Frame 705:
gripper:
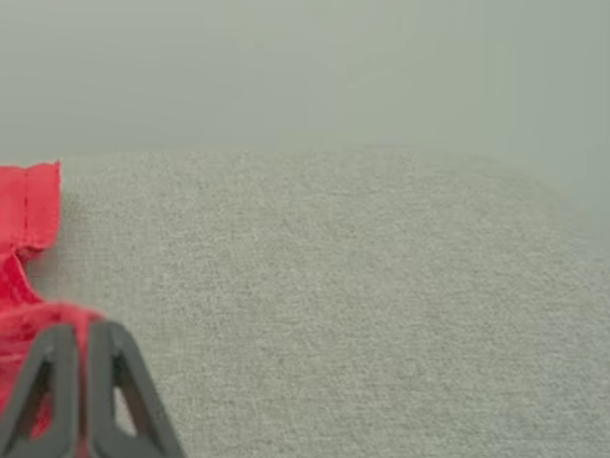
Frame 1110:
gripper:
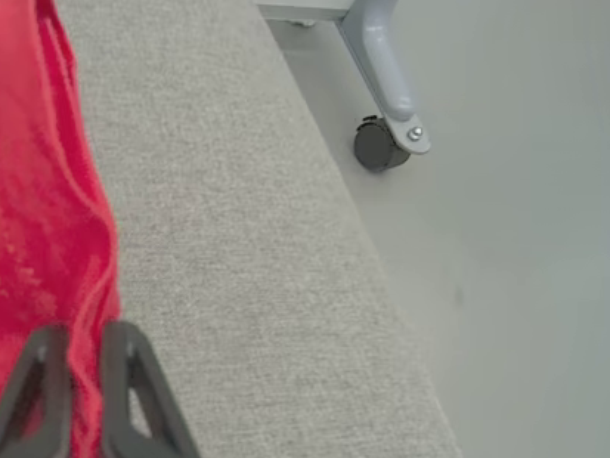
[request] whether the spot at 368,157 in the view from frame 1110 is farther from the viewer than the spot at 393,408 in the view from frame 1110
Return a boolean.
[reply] True
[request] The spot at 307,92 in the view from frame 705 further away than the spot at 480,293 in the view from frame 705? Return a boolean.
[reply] True
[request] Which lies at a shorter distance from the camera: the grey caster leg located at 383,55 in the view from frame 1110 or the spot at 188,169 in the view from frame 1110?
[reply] The spot at 188,169 in the view from frame 1110.
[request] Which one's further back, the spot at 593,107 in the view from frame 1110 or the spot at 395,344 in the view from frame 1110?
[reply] The spot at 593,107 in the view from frame 1110.
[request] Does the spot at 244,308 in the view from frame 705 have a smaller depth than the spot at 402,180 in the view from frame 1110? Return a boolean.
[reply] True
